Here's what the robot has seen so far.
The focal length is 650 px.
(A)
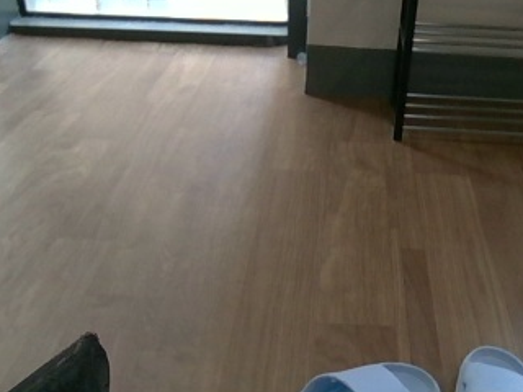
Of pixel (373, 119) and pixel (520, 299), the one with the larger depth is pixel (373, 119).
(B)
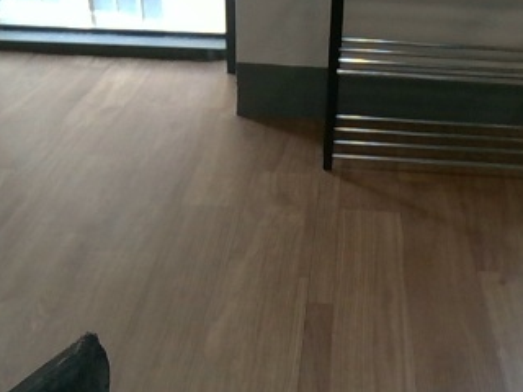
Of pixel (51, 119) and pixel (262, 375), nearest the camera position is pixel (262, 375).
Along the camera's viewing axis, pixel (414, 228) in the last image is 105.4 centimetres out.
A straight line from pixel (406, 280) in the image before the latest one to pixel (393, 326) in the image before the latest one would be 9.9 centimetres long.
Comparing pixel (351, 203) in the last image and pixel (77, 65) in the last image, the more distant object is pixel (77, 65) in the last image.
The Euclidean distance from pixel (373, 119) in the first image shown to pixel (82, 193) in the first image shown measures 62.6 centimetres.
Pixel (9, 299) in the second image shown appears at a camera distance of 92.2 centimetres.
